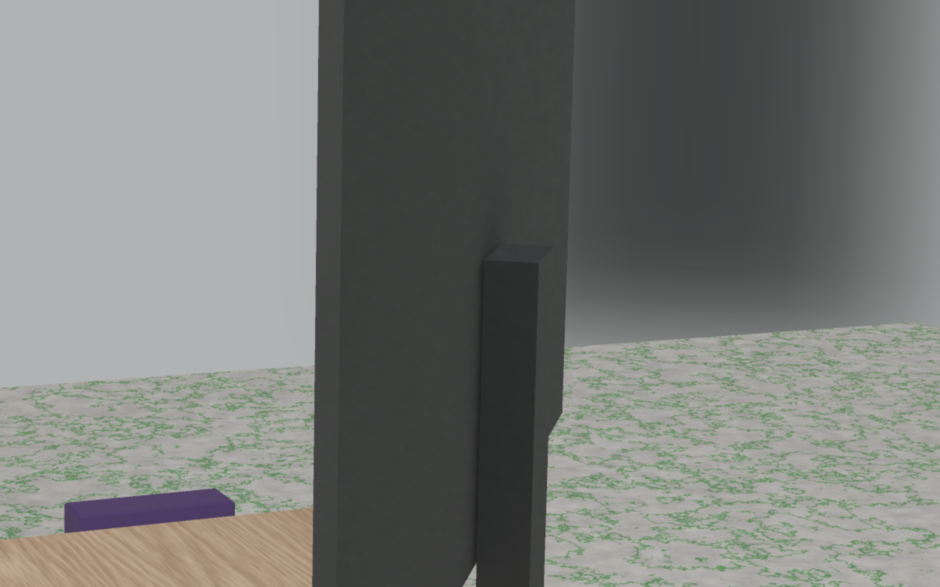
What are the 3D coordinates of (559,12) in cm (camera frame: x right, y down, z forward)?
(5.0, -15.9, 117.7)

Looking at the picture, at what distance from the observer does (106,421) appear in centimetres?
522.8

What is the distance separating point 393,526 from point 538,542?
0.23m

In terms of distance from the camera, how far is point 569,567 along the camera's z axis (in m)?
4.09

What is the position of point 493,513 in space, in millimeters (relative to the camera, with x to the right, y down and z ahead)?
(11, 101, 959)

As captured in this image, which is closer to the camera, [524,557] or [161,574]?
[524,557]

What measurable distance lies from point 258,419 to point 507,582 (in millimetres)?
4368

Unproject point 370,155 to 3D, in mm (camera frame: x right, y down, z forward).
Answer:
(-33, -46, 696)

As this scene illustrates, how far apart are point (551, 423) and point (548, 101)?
0.20 m

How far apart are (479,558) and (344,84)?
366mm

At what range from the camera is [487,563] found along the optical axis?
963 millimetres

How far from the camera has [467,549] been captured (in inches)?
37.21

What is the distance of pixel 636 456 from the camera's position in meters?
5.00

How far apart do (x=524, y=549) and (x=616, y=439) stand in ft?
13.86

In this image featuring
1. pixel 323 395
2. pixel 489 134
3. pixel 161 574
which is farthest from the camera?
pixel 161 574

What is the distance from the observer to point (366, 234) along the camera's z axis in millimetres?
697

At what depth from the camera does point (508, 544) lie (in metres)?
0.96

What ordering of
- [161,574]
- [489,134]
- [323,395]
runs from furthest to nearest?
1. [161,574]
2. [489,134]
3. [323,395]

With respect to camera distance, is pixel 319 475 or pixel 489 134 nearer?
pixel 319 475

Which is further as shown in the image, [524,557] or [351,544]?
[524,557]

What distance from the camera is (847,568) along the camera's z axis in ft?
13.55

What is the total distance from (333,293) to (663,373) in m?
5.37

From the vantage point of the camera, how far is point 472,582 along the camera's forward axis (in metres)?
3.98
